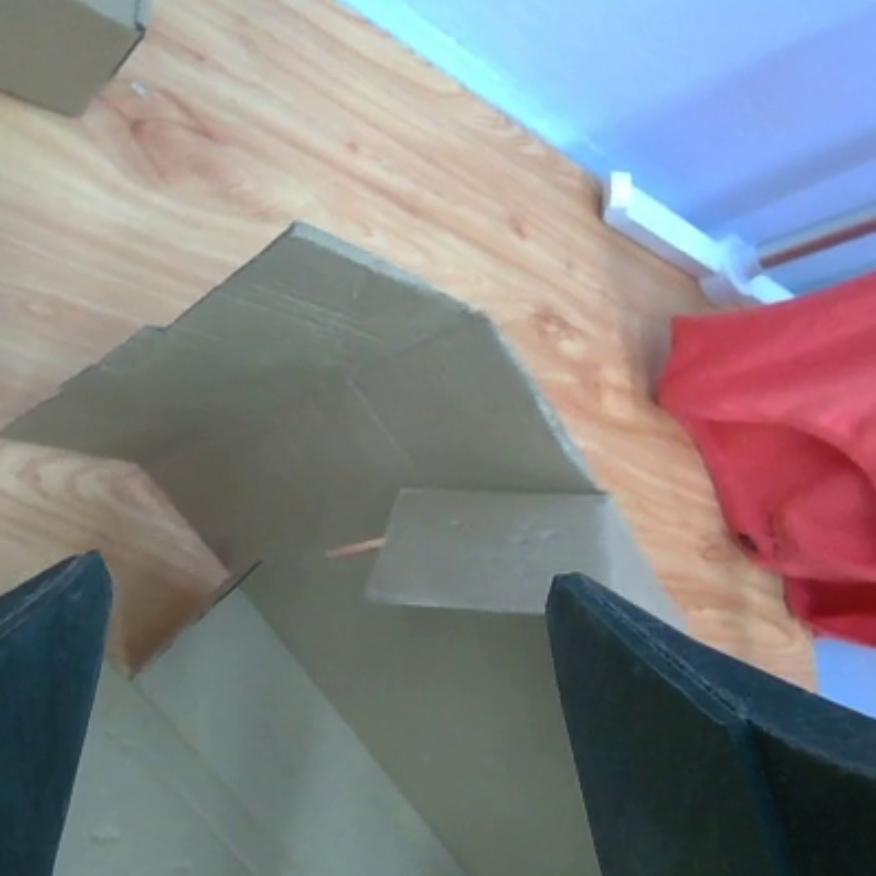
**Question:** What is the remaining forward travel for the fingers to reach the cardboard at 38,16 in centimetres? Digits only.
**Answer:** 26.3

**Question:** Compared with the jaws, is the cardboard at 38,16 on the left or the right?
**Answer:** left

